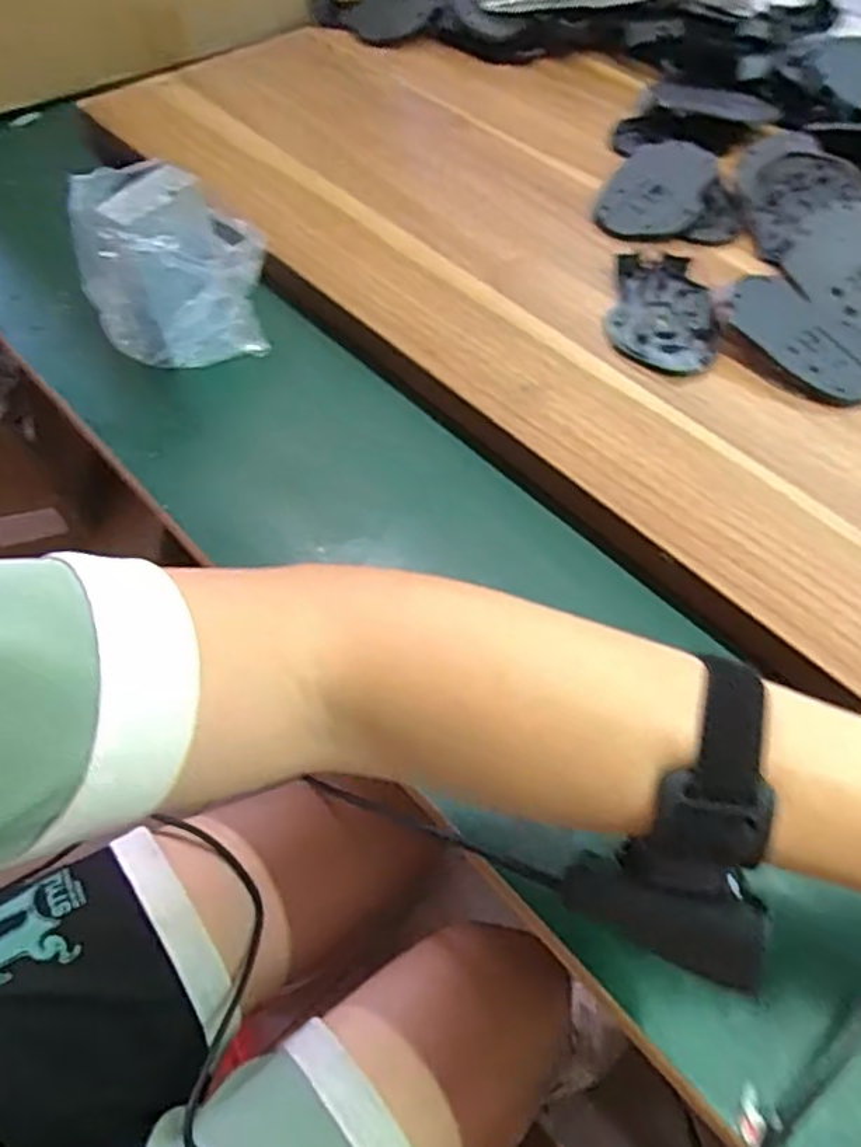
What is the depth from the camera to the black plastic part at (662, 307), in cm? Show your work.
Edge pixels: (667, 254), (668, 375)
Real span across the view: about 8.3 cm
Span in pixels = sqrt((668 - 667)^2 + (375 - 254)^2) = 121 px
Focal length: about 780 px
Distance from the camera = focal length * real span / span in pixels = 780 * 8.3 / 121 = 53.5 cm
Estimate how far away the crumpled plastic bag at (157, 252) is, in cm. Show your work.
Edge pixels: (165, 162), (165, 369)
Real span across the view: about 13.1 cm
Span in pixels = 369 - 162 = 207 px
Distance from the camera = focal length * real span / span in pixels = 780 * 13.1 / 207 = 49.4 cm
